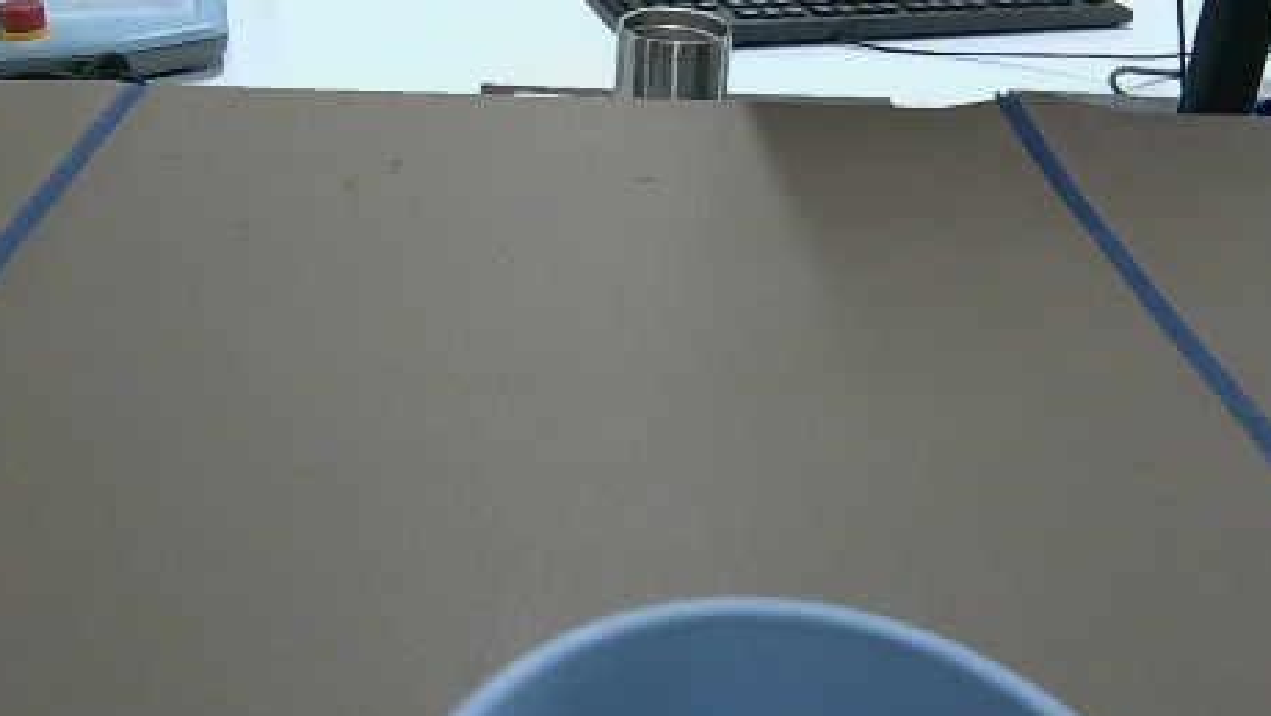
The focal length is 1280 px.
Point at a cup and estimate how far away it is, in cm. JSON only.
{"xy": [675, 53], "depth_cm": 61.9}
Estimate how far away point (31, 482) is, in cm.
33.0
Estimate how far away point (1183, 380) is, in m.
0.41
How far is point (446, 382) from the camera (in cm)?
38.1
